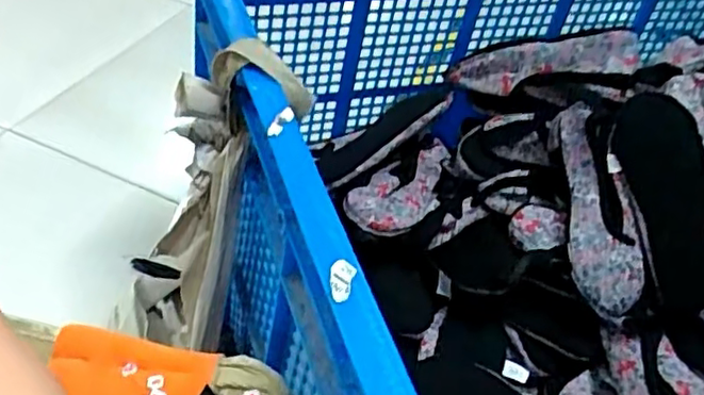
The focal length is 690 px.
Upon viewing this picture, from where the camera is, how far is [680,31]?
1.09 meters

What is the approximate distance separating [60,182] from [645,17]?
981 millimetres

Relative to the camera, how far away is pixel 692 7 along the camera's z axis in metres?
1.08

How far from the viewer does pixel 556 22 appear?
1000mm

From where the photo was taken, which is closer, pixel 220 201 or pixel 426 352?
pixel 220 201

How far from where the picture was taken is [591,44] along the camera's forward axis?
3.075ft

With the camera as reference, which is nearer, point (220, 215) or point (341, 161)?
point (220, 215)

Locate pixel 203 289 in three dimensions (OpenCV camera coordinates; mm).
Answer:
(-134, 83, 619)

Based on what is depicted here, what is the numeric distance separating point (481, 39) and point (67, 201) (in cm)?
74.3

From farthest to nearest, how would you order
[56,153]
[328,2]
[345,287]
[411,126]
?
[56,153] > [411,126] > [328,2] > [345,287]

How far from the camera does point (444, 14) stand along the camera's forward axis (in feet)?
2.90

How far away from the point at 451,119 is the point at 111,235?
0.61 meters

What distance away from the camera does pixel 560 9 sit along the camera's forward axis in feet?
3.24

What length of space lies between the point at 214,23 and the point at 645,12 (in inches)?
27.41

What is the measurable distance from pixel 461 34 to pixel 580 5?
202 mm

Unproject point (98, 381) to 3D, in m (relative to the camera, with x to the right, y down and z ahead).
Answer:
(-0.171, 0.124, 0.457)

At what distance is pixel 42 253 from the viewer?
1.22 metres

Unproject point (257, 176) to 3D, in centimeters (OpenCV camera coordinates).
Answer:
(-7.3, -1.6, 52.7)

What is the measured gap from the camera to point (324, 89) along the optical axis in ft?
2.88

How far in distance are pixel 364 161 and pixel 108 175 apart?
21.18 inches

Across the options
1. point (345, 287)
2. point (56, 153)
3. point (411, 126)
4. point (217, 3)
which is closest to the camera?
point (345, 287)

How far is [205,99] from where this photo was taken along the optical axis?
19.92 inches

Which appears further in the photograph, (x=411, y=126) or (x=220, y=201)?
(x=411, y=126)
